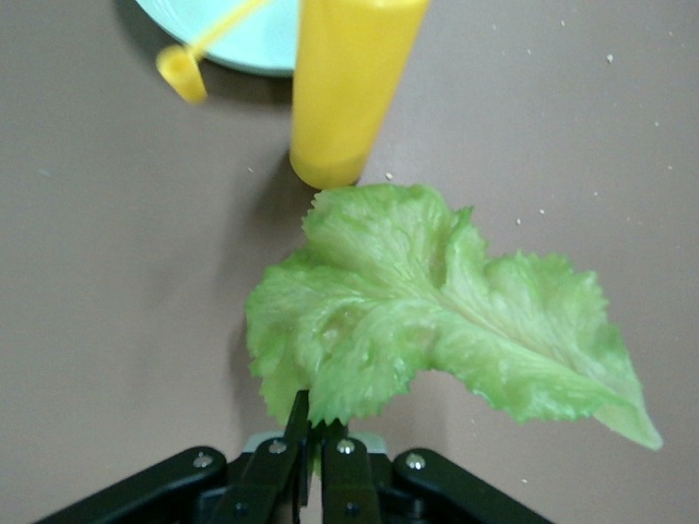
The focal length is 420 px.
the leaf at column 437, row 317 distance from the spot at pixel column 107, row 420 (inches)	6.7
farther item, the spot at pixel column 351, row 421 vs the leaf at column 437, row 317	spot at pixel column 351, row 421
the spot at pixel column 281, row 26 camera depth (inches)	11.0
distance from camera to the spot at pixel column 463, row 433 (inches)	9.2
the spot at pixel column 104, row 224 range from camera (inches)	9.2
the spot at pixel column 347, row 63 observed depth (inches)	6.5
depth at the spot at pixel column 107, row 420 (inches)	8.2
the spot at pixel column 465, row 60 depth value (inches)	12.1
